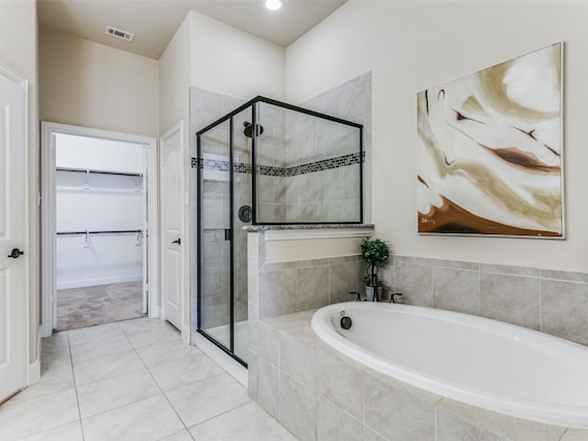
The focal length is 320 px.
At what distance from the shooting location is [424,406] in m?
1.06

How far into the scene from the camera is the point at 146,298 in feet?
12.3

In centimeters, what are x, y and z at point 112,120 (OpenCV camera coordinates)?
(-191, -105, 340)

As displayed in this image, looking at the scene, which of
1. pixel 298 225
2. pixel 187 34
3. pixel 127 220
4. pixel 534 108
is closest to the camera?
pixel 534 108

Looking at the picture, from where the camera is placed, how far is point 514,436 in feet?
2.87

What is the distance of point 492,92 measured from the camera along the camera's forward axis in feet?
6.00

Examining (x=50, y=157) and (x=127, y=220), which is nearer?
(x=50, y=157)

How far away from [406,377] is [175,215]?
8.98 ft

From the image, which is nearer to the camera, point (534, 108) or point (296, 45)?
point (534, 108)

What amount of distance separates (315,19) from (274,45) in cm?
59

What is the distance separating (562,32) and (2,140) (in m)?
3.14

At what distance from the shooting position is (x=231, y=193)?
2566mm

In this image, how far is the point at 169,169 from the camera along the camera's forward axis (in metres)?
3.43

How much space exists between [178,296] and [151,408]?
140 cm

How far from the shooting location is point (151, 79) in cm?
365

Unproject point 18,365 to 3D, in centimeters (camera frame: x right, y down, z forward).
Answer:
(-175, 92, 205)

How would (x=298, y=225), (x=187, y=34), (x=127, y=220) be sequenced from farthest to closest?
(x=127, y=220)
(x=187, y=34)
(x=298, y=225)

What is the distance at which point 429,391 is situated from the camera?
1.10 metres

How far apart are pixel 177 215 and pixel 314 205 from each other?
1490 mm

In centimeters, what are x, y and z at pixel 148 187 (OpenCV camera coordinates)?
(-165, -37, 366)

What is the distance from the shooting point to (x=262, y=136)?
2.34m

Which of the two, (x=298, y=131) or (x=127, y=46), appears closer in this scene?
(x=298, y=131)

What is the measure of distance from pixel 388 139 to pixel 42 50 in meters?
3.32
